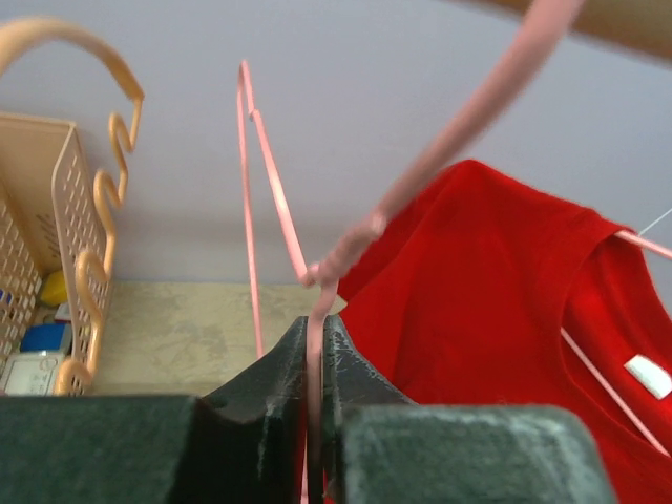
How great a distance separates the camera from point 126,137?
427 mm

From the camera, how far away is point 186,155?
18.18 inches

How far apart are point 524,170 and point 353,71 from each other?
29.5cm

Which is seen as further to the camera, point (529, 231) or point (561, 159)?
point (561, 159)

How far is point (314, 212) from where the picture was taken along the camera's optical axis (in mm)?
567

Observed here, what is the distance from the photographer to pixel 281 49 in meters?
0.39

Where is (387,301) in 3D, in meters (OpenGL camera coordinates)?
(0.045, -0.045, -0.398)

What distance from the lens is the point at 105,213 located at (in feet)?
1.59

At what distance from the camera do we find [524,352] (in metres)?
0.31

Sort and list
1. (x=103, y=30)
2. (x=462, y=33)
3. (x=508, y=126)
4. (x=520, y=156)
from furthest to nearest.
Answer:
(x=520, y=156) > (x=508, y=126) > (x=462, y=33) > (x=103, y=30)

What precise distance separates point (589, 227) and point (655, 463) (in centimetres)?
15.5

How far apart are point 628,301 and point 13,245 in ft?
1.95

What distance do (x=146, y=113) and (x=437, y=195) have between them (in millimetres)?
306

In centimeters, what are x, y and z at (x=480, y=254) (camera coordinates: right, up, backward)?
(10.9, 0.1, -32.0)

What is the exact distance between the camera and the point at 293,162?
494mm

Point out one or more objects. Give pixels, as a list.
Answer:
- wire (315, 315)

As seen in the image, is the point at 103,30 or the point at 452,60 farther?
the point at 452,60

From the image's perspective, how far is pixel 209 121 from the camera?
433mm
